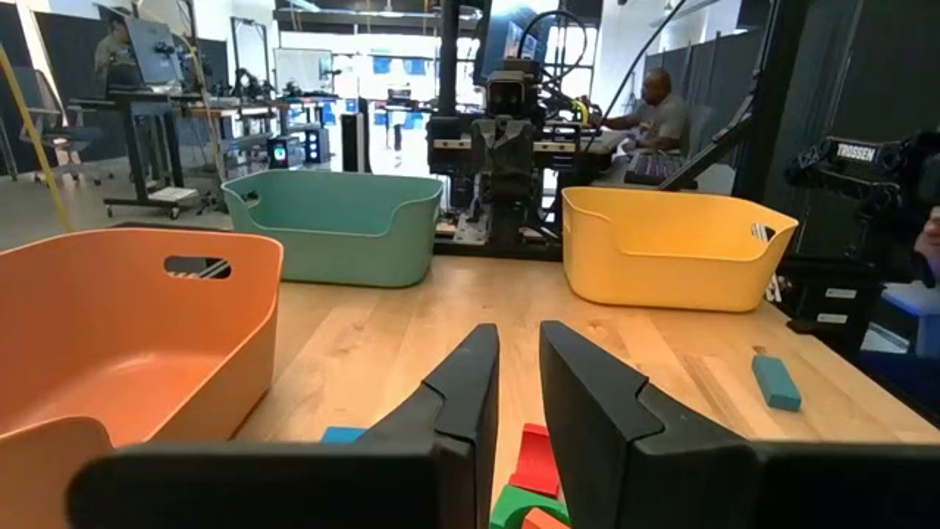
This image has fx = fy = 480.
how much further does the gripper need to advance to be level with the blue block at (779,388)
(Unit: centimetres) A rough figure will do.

Approx. 26 centimetres.

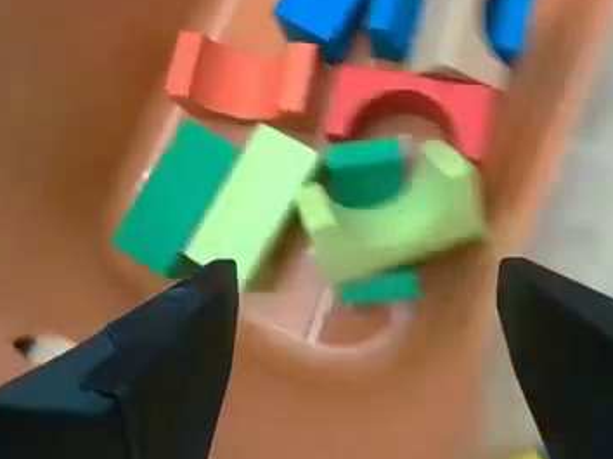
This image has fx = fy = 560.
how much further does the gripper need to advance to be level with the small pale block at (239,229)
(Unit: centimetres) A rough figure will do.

Approx. 10 centimetres.

